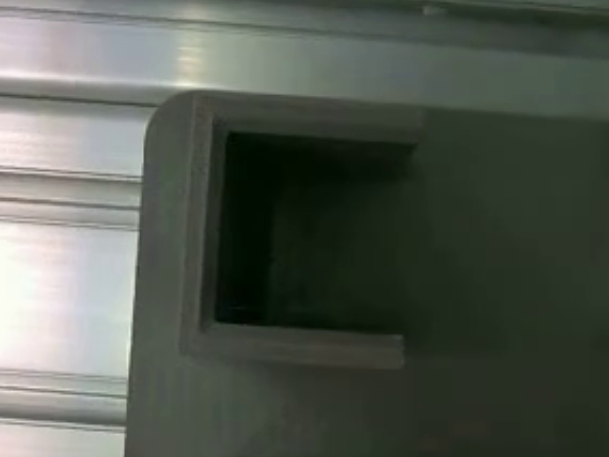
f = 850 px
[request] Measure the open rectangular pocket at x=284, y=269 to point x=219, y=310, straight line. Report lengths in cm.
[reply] ~3.4 cm
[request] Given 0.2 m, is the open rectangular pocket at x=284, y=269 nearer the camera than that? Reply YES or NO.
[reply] YES
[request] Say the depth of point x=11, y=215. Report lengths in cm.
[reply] It's roughly 16.8 cm from the lens.
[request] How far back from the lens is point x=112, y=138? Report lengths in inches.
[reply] Maybe 6.7 in.
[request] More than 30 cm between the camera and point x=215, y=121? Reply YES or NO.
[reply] NO
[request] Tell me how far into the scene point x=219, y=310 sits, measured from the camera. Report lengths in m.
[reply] Approximately 0.128 m.
